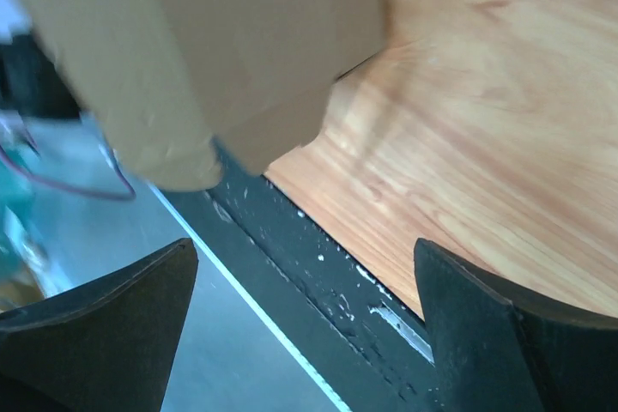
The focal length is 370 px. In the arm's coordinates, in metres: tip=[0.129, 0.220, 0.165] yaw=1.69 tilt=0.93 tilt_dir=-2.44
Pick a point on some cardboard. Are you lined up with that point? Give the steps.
Cardboard: at (190, 70)
Where the gripper would land if lowered straight down: (423, 203)
Error right in the image: about -0.060 m
Error up in the image: about 0.078 m
Image right, in the arm's axes = (cos(yaw), sin(yaw)) = (cos(1.69), sin(1.69)) = (-0.119, 0.993)
Image up, in the arm's axes = (-sin(yaw), cos(yaw)) = (-0.993, -0.119)
Move = error right * image right + error up * image up = -0.060 * (-0.119, 0.993) + 0.078 * (-0.993, -0.119) = (-0.070, -0.069) m
Target = tip + move = (0.129, 0.220) + (-0.070, -0.069) = (0.059, 0.151) m
Length of the move = sqrt((-0.070)^2 + (-0.069)^2) = 0.098 m
Lined up (within 0.02 m)? 0.098 >= 0.02, so no
